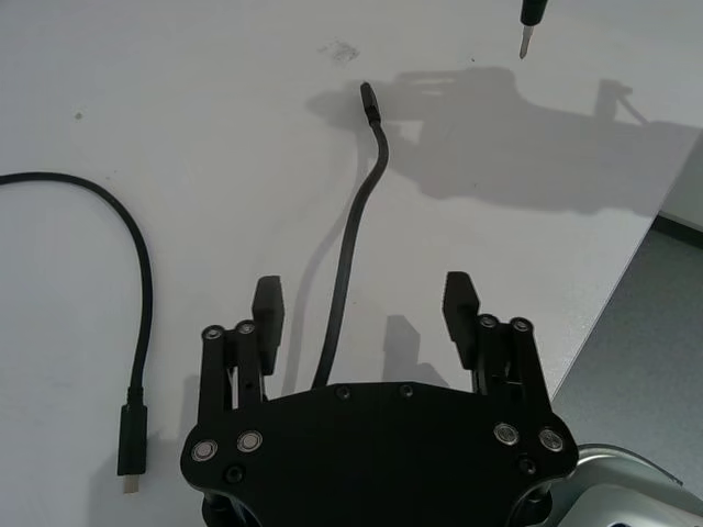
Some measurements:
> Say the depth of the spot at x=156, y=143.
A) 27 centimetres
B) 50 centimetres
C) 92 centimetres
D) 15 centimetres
A
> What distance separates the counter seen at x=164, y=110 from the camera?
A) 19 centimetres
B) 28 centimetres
B
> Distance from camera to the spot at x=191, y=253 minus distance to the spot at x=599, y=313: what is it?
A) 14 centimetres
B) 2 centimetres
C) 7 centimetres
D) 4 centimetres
D
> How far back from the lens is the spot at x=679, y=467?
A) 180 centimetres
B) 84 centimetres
B
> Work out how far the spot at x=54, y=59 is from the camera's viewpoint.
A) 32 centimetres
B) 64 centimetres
A
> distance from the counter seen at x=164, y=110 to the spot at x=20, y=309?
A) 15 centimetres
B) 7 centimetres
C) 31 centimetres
A
